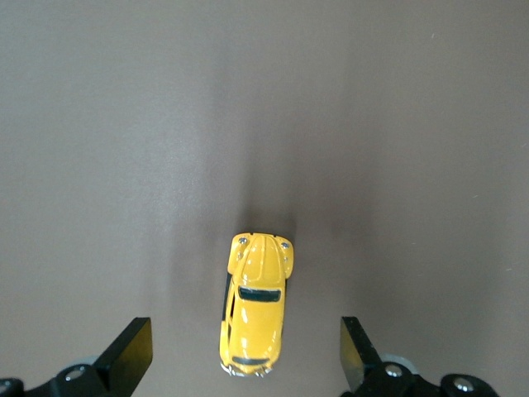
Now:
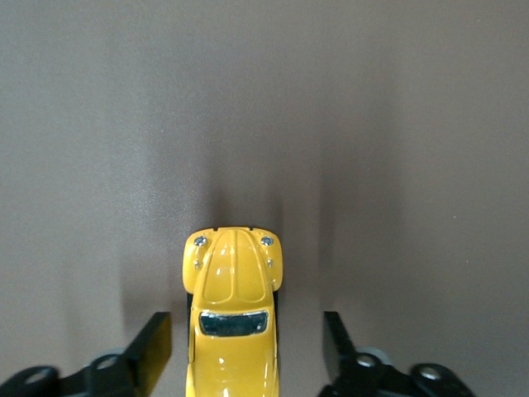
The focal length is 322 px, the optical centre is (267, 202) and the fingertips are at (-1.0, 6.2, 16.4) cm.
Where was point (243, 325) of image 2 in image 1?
[265, 296]
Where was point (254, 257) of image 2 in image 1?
[276, 255]
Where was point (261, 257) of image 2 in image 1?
[280, 255]
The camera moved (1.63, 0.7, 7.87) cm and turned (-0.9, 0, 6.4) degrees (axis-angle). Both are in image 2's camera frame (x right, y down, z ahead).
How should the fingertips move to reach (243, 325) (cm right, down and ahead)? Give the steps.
Match in image 1: (265, 296)
Lens distortion: small
Without the rotation = (265, 296) rotated by (0.9, 0, -6.4) degrees = (275, 290)
Disparity in y = 290 - 325 = -35 px
Pixels from centre = 290 - 202 = 88 px
Depth = (focal length * move down - pixels from centre * move ahead) / disparity = (322 * 0.7 - 88 * 7.87) / (-35) = (225.4 - 692.56) / (-35) = -467.16 / (-35) = 13.3 cm
Right of the camera = (x - centre x) * depth / focal length = (243 - 267) * 13.3 / 322 = -1.0 cm
Down from the camera = (y - centre y) * depth / focal length = (325 - 202) * 13.3 / 322 = 5.1 cm
Offset = (right, down, depth) - fingertips = (-1.0, 5.1, 13.3) - (-1.0, 6.2, 16.4) = (0.0, -1.1, -3.1) cm
Would the fingertips close on that exact spot? maybe
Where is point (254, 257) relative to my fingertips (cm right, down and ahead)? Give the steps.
Match in image 1: (276, 255)
Lens distortion: small
Without the rotation = (276, 255) rotated by (0.9, 0, -6.4) degrees = (282, 248)
Disparity in x = 282 - 254 = 28 px
Pixels from centre = 282 - 267 = 15 px
Depth = (focal length * move right - pixels from centre * move ahead) / disparity = (322 * 1.63 - 15 * 7.87) / 28 = (524.86 - 118.05) / 28 = 406.81 / 28 = 14.5 cm
Right of the camera = (x - centre x) * depth / focal length = (254 - 267) * 14.5 / 322 = -0.6 cm
Down from the camera = (y - centre y) * depth / focal length = (257 - 202) * 14.5 / 322 = 2.5 cm
Offset = (right, down, depth) - fingertips = (-0.6, 2.5, 14.5) - (-1.0, 6.2, 16.4) = (0.4, -3.7, -1.9) cm
Would the fingertips close on that exact spot? no
